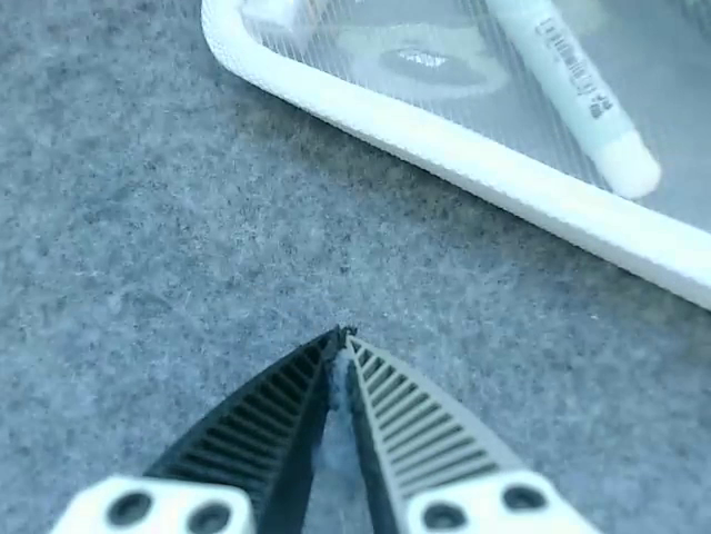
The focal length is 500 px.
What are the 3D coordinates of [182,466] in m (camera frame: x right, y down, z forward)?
(-0.029, 0.034, 0.085)

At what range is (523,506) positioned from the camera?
0.247ft

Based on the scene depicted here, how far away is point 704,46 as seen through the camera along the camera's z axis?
127mm

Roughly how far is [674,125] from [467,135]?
54 millimetres

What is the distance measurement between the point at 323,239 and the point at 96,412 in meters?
0.089

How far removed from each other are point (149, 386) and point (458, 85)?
126mm

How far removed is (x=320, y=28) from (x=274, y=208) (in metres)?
0.055

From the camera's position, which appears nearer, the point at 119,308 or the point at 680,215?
the point at 680,215

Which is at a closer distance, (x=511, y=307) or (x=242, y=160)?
(x=511, y=307)

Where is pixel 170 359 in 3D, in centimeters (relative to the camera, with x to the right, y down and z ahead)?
(-5.6, 2.8, 15.1)

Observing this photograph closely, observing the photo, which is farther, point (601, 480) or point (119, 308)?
point (119, 308)

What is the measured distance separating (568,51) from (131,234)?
0.137m

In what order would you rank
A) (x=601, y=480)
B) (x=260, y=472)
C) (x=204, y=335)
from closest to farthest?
(x=260, y=472)
(x=601, y=480)
(x=204, y=335)

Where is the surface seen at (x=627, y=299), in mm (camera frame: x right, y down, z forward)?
(68, 8, 126)

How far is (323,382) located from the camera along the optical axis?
0.388ft

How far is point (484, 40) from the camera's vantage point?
0.457 ft

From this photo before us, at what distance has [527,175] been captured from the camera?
118 mm

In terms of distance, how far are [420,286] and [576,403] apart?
48 millimetres

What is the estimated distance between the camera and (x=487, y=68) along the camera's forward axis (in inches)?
5.44

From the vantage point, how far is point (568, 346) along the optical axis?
12.7 cm

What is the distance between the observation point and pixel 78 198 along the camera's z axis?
6.45 inches

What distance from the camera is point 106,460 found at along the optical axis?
0.153 meters

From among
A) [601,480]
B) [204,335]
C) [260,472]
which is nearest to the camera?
[260,472]
